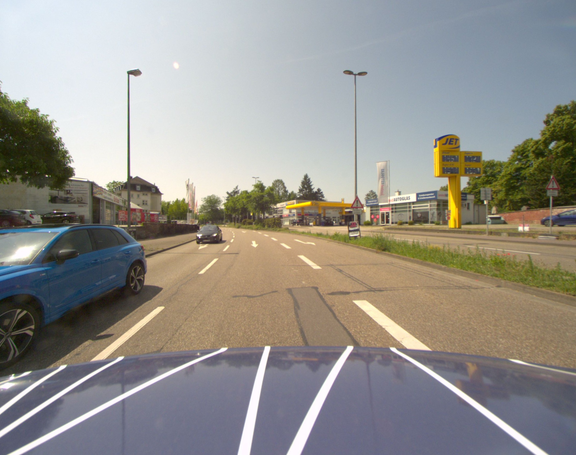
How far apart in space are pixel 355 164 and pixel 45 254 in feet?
47.6

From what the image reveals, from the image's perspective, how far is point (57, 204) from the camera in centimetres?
2747

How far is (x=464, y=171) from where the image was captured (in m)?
21.9

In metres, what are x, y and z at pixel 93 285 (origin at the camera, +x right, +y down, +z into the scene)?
(-3.30, 0.98, 3.87)

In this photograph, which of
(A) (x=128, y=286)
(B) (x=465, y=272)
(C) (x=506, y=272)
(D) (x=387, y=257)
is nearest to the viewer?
(A) (x=128, y=286)

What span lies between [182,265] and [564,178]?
50.4 meters

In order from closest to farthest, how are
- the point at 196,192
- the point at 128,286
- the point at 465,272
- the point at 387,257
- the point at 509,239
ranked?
1. the point at 128,286
2. the point at 465,272
3. the point at 387,257
4. the point at 509,239
5. the point at 196,192

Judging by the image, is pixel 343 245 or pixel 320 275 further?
pixel 343 245

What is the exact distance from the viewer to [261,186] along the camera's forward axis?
4194 cm

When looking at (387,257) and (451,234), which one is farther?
(451,234)

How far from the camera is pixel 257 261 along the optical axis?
34.2 ft

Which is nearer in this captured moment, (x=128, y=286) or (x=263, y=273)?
(x=128, y=286)

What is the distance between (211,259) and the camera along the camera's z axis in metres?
10.9

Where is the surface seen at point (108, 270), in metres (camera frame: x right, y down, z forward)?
(-3.33, 0.80, 4.25)

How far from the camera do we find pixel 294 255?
1162cm

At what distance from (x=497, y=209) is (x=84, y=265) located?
6546 centimetres

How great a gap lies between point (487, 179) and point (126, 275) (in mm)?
85373

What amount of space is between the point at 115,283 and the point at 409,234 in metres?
22.6

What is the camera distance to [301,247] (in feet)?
49.0

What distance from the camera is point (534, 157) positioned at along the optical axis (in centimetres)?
4493

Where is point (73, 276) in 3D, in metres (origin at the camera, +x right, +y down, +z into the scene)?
(-3.28, 0.75, 3.47)

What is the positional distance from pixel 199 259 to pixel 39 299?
801 cm

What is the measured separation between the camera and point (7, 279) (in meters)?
2.72
